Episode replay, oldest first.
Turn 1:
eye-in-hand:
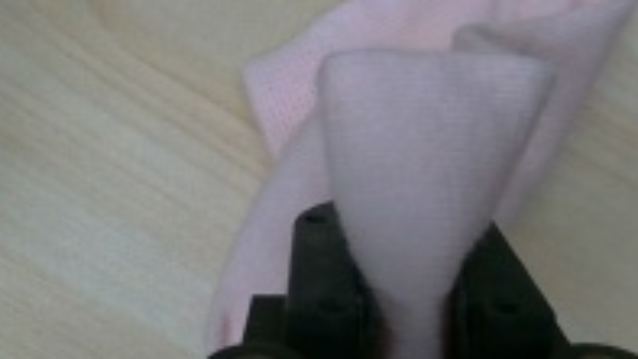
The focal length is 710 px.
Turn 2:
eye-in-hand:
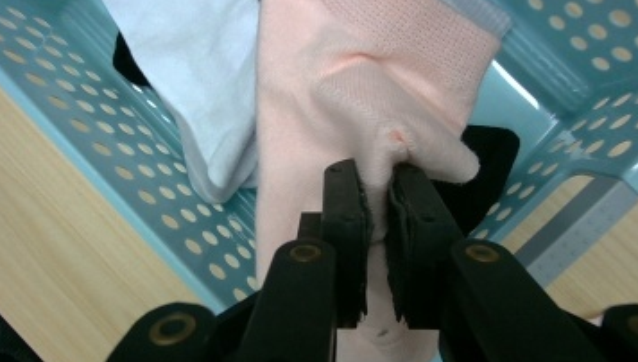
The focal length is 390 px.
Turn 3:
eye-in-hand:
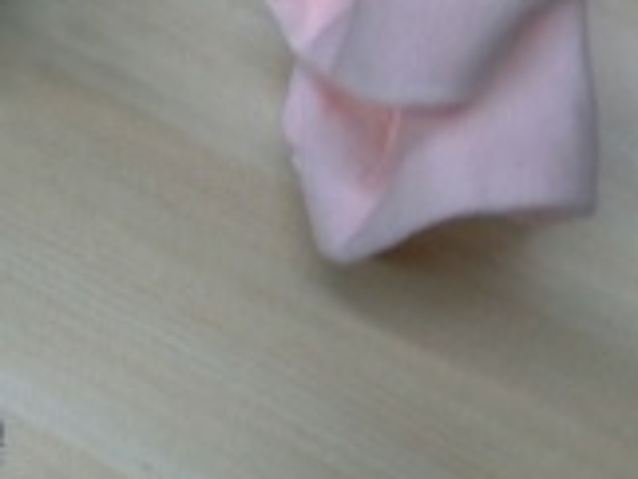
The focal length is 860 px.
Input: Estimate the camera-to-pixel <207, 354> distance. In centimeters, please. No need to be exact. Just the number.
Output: 21
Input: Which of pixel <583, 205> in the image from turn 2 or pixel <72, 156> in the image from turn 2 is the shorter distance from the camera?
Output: pixel <583, 205> in the image from turn 2
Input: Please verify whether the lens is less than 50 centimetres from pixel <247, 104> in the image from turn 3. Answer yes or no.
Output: Yes.
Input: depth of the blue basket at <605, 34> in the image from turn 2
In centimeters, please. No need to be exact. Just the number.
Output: 17
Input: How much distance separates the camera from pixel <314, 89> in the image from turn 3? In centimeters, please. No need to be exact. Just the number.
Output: 20
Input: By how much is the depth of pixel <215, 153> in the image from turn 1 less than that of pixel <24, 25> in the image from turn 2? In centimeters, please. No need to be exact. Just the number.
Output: 7
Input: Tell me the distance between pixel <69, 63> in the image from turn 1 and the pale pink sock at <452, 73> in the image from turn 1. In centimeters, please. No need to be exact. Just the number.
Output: 9
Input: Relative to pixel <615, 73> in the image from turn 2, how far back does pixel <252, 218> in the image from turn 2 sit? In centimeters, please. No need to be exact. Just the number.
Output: 5
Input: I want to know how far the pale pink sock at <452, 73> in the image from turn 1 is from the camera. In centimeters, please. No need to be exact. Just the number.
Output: 9
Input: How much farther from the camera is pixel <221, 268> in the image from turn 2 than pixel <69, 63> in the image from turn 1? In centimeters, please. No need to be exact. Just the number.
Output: 3
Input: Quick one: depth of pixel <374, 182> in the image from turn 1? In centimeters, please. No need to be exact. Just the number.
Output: 9
